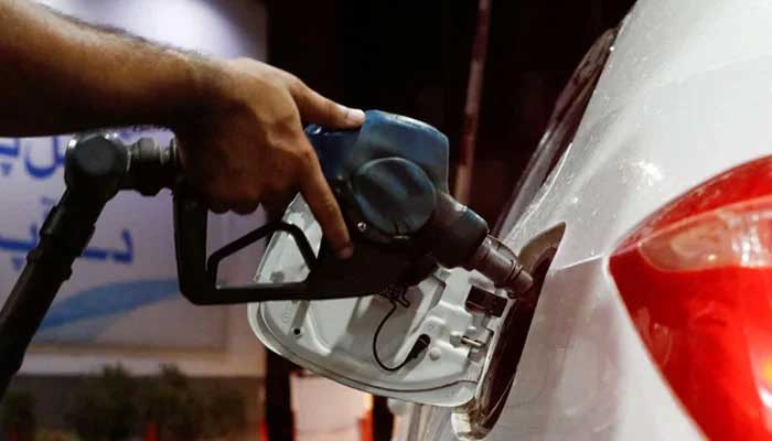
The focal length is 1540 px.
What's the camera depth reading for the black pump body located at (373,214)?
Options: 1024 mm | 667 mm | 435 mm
1024 mm
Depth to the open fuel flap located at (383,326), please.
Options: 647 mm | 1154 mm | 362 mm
1154 mm
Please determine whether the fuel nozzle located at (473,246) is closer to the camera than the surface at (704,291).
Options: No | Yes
No
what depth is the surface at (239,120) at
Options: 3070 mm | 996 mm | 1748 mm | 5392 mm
996 mm
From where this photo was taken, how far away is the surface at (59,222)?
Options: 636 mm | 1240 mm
1240 mm
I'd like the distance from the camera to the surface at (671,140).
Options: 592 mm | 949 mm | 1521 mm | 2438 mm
949 mm
